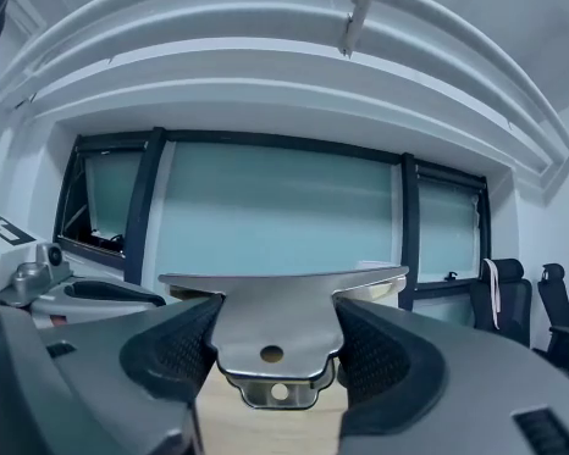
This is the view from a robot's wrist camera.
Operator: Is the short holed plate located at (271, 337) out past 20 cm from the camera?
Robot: No
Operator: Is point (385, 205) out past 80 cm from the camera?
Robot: Yes
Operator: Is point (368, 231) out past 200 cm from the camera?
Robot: No
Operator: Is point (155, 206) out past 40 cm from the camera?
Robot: Yes
